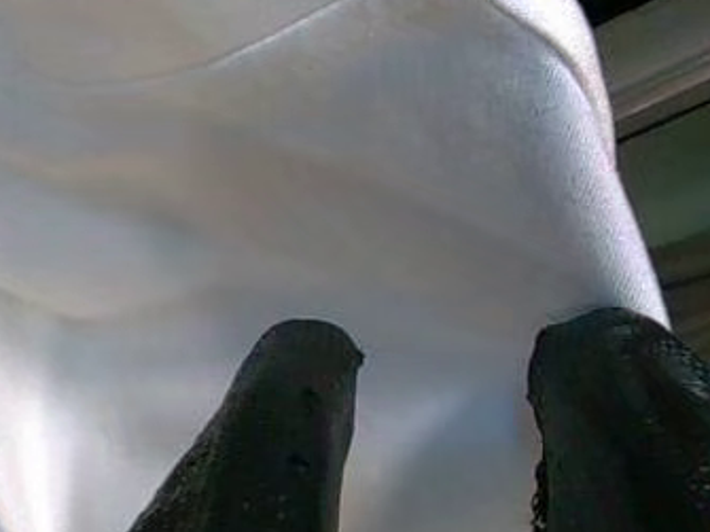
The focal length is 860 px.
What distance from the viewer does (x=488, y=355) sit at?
0.10m

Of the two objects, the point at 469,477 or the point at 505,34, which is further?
the point at 469,477

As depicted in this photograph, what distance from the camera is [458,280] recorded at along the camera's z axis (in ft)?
0.33

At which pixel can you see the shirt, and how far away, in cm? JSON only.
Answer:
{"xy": [164, 213], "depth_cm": 13.5}

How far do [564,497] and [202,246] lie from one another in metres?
0.07

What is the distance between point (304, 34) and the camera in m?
0.09

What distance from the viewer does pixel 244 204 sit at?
11.6 centimetres

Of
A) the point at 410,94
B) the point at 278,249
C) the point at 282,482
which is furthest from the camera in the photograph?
the point at 278,249

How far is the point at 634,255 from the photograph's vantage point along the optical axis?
8.6 cm

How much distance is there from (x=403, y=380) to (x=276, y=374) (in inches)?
1.08

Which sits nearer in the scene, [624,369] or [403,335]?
[624,369]

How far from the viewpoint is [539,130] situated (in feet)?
0.28

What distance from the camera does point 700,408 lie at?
7.2cm

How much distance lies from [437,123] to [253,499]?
0.144 feet

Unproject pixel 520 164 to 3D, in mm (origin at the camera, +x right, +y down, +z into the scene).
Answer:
(17, -10, 87)

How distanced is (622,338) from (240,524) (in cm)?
4.1

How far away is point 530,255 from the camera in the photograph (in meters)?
0.09

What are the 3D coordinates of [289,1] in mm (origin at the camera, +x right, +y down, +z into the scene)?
(-7, -29, 93)
